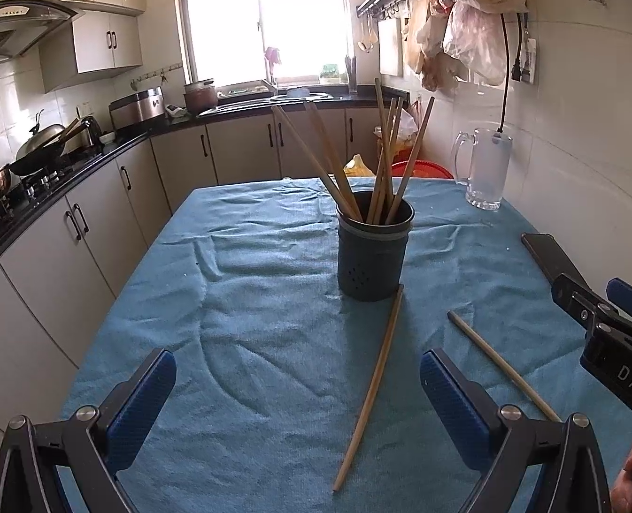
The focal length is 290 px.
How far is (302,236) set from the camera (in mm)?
438

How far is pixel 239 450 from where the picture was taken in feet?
0.62

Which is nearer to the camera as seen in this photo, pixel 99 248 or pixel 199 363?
pixel 199 363

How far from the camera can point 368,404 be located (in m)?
0.22

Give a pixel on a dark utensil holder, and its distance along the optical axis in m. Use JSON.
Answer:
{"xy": [373, 255], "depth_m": 0.286}

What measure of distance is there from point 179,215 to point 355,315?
0.40 meters

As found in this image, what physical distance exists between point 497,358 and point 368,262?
17.4cm

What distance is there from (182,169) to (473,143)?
1507 millimetres

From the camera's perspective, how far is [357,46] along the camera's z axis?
4.962ft

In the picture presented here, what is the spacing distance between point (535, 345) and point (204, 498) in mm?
363

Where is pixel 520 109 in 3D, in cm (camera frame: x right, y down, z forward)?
(53.0, -37.9, 53.1)

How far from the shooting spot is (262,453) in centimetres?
18.9

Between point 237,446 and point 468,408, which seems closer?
point 468,408

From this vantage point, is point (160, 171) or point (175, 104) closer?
point (160, 171)

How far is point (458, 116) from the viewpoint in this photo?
865mm

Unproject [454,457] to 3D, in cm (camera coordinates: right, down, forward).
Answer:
(11.7, 16.2, 17.3)

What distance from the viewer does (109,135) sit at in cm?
128.9

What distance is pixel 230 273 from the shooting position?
373 mm
